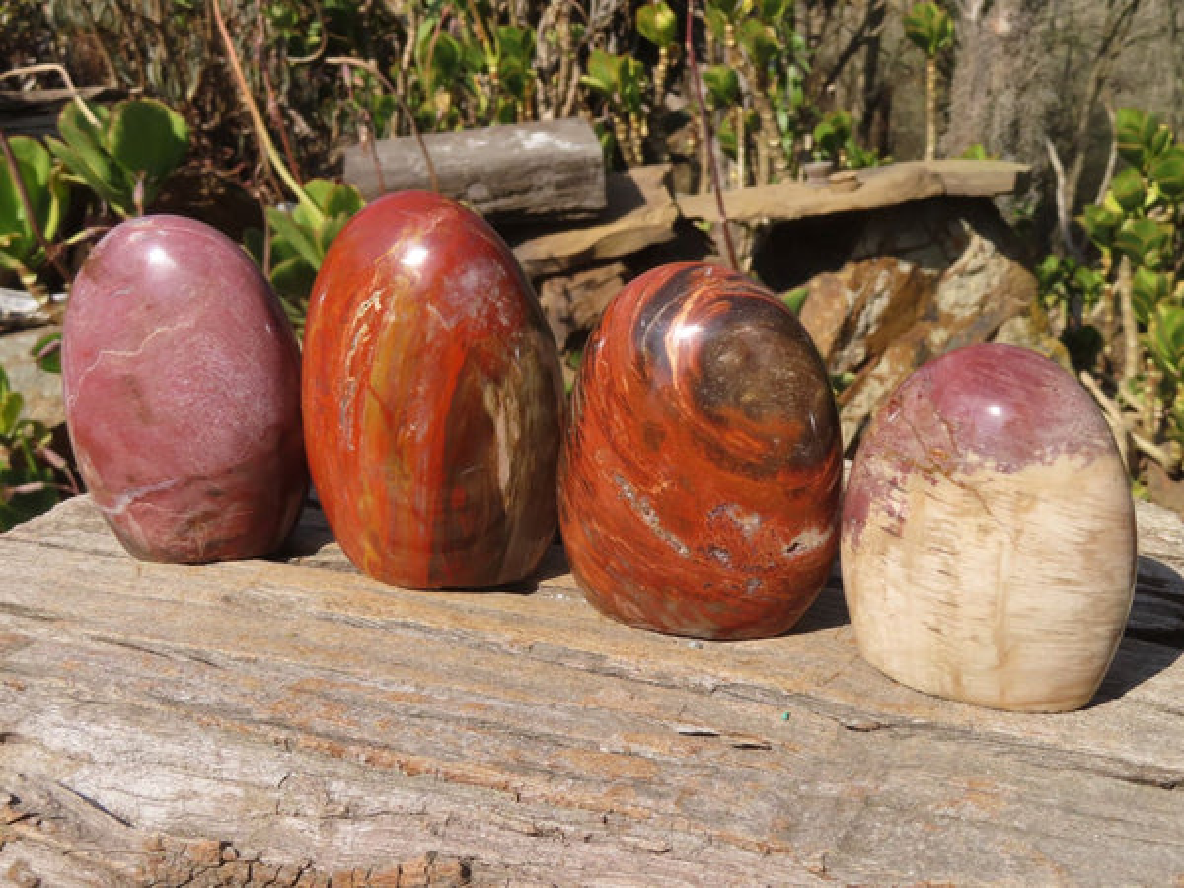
Input: Can you tell how far the dark brown banded polished stone @ 701,460 is from the camera (centimetres)?
Output: 50.8
Input: Can you tell how far the red and orange polished stone @ 431,397 is from the camera (centimetres)?
Output: 52.9
Input: Can you tell how far the cream and pink polished stone @ 991,535 is from the camera (centimetres)?
Output: 48.7
Input: will need to grip the dark brown banded polished stone @ 701,460, how wide is it
(Unit: centimetres)
Output: 8.0
Input: Tell me how wide the cream and pink polished stone @ 991,535 is. (Unit: centimetres)
Output: 8.0
Input: Okay, and how long is the red and orange polished stone @ 431,397 (centimetres)?
Output: 12.0
Input: The red and orange polished stone @ 431,397 less wide than 3.8 cm? Answer yes or no.
Output: No
